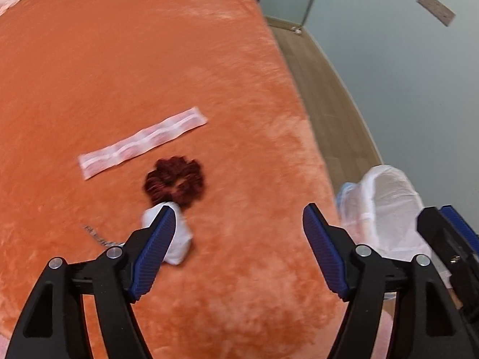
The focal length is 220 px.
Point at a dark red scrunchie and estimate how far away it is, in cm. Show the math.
Pixel: (177, 181)
Edges: (145, 179), (203, 182)
Size in the image = √((203 − 145)² + (182 − 179)²) = 58 px
Real size ≈ 7.9 cm
Depth = focal length × real size / size in the image = 220 × 7.9 / 58 = 30.0 cm
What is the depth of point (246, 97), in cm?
44.0
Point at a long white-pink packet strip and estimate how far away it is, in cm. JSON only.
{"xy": [93, 163], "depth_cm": 28.1}
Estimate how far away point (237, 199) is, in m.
0.31
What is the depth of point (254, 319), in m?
0.22
